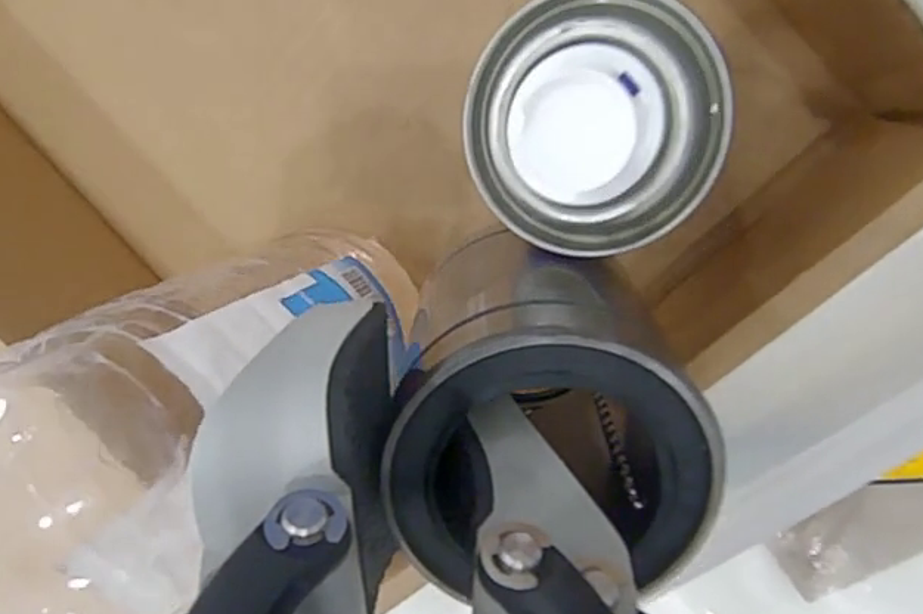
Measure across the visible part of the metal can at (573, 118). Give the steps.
Physical span ≈ 4.1 cm
Opposite edges: (464, 118), (731, 118)
Apparent span = 731 − 464 = 267 px
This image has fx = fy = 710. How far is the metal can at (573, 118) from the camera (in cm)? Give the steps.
Distance = focal length × physical span / apparent span = 710 × 4.1 / 267 = 10.9 cm
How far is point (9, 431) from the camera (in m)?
0.112
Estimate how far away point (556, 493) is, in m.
0.107
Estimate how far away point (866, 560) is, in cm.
21.9
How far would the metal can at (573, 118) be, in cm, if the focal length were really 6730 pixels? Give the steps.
Distance = focal length × physical span / apparent span = 6730 × 4.1 / 267 = 103.3 cm
